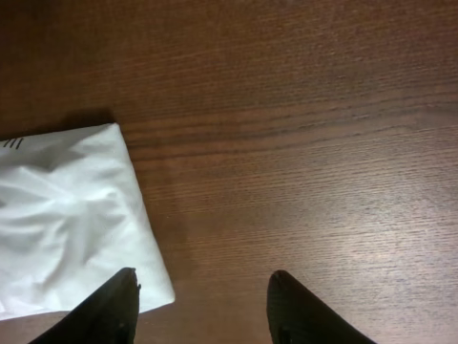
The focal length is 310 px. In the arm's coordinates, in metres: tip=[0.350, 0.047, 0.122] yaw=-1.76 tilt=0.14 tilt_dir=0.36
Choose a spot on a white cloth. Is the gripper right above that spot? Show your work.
White cloth: pixel (24, 218)
Spot straight below the gripper: (217, 164)
Error right in the picture: about -0.149 m
Error up in the picture: about -0.046 m
Picture right, in the arm's axes = (cos(yaw), sin(yaw)) = (cos(-1.76), sin(-1.76)) = (-0.188, -0.982)
Picture up, in the arm's axes = (-sin(yaw), cos(yaw)) = (0.982, -0.188)
Move = error right * picture right + error up * picture up = -0.149 * (-0.188, -0.982) + (-0.046) * (0.982, -0.188) = (-0.017, 0.155) m
New position = tip + move = (0.350, 0.047) + (-0.017, 0.155) = (0.333, 0.202) m
Distance to move = sqrt((-0.017)^2 + 0.155^2) = 0.156 m
Lined up (within 0.02 m)? 0.156 >= 0.02, so no
